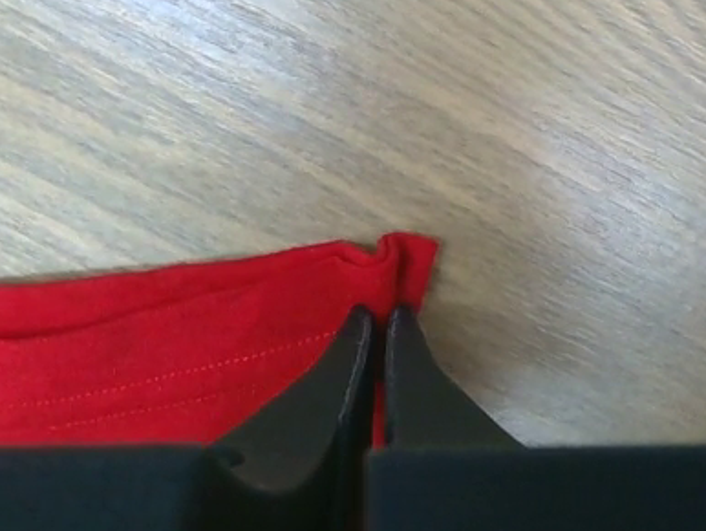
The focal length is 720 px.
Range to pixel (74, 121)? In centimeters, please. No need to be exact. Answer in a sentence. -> In camera coordinates, pixel (74, 121) has a depth of 15 centimeters.
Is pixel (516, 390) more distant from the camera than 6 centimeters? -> Yes.
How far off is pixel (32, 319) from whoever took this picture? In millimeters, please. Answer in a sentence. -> The distance from the camera to pixel (32, 319) is 164 millimeters.
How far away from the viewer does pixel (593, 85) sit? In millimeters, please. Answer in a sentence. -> The distance between the lens and pixel (593, 85) is 136 millimeters.
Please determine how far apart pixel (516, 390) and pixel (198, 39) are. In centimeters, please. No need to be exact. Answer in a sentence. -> The estimated distance from pixel (198, 39) to pixel (516, 390) is 10 centimeters.
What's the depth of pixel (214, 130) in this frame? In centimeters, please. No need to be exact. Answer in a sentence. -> Pixel (214, 130) is at a depth of 15 centimeters.
